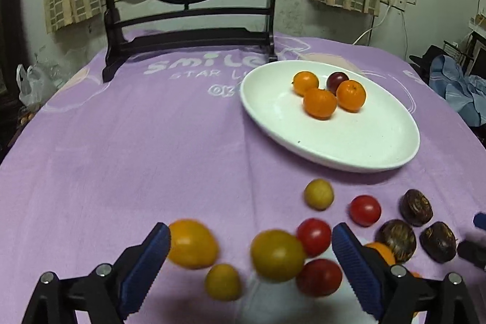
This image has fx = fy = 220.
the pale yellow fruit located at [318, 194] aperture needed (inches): 1
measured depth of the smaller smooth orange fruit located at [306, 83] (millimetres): 302
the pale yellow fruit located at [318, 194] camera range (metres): 0.18
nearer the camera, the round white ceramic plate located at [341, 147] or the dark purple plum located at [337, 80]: round white ceramic plate
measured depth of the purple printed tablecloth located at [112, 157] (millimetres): 222
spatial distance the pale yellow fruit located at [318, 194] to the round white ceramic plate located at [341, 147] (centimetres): 9
